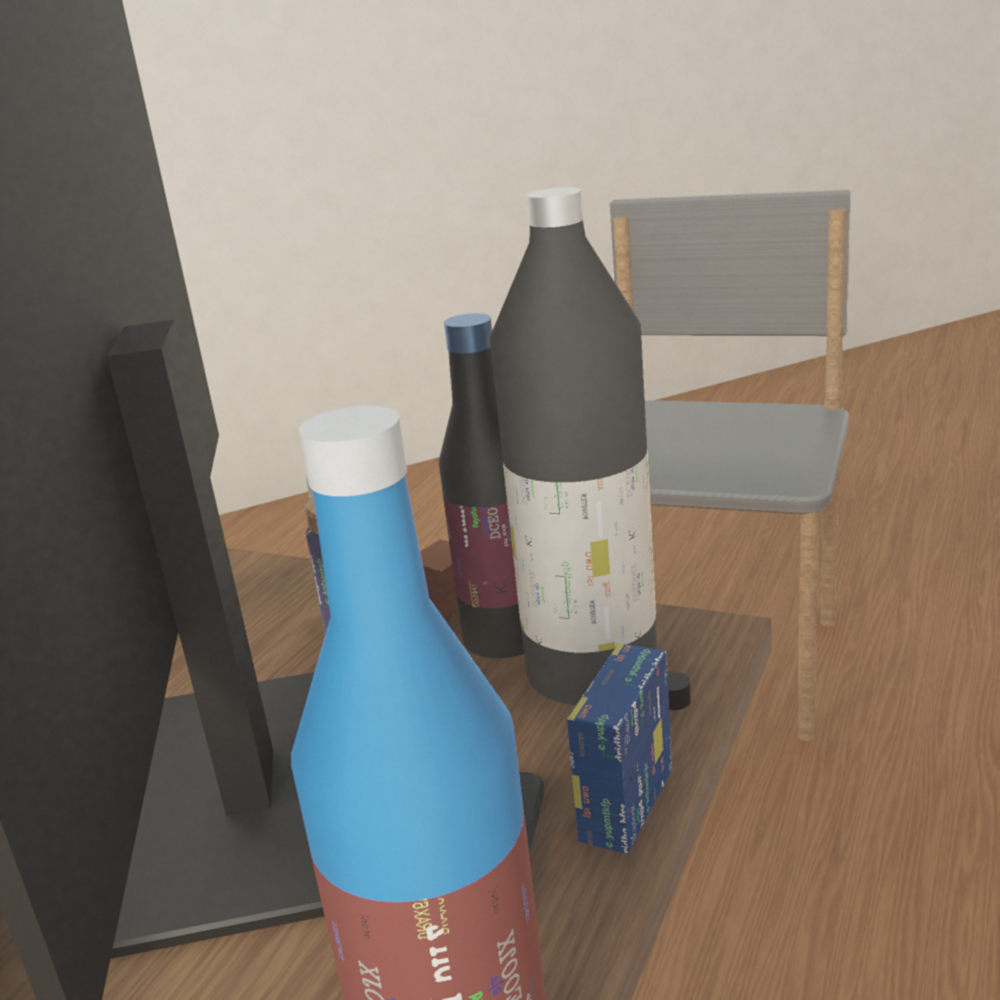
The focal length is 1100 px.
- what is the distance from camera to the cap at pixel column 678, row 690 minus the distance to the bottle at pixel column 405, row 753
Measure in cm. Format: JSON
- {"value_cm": 33.6}
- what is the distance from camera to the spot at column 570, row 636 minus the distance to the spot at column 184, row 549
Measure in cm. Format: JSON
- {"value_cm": 12.5}
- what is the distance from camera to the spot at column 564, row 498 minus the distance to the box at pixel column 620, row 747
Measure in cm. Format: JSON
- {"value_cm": 9.3}
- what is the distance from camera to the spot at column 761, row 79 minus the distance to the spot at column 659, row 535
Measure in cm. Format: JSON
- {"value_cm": 62.6}
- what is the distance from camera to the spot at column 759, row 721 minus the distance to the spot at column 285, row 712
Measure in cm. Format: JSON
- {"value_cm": 123.9}
